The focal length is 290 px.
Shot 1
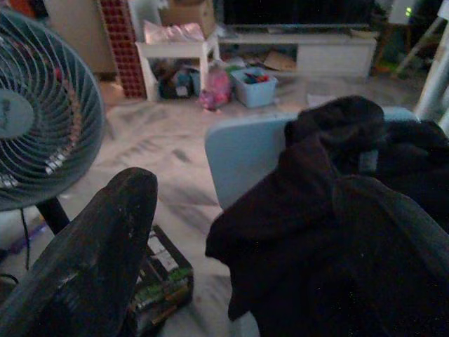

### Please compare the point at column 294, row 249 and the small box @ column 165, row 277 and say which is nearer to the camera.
point at column 294, row 249

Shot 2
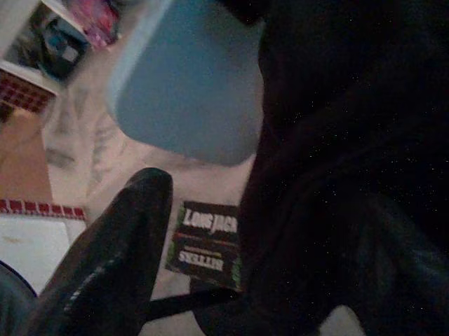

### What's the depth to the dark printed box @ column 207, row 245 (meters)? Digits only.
0.727

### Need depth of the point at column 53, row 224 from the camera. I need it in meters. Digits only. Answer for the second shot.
1.157

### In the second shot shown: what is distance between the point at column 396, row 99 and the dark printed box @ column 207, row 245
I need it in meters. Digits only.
0.695

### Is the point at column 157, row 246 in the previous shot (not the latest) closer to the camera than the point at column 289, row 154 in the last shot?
No

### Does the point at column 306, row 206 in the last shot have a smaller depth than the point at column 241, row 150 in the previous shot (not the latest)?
Yes

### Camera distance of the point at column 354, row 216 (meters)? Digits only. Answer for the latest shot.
0.077

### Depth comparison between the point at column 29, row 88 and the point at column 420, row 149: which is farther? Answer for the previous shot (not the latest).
point at column 29, row 88

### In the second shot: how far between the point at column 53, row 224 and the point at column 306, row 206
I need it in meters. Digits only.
1.311

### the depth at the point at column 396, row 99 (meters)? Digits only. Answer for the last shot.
0.072

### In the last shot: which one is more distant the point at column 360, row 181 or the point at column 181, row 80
point at column 181, row 80

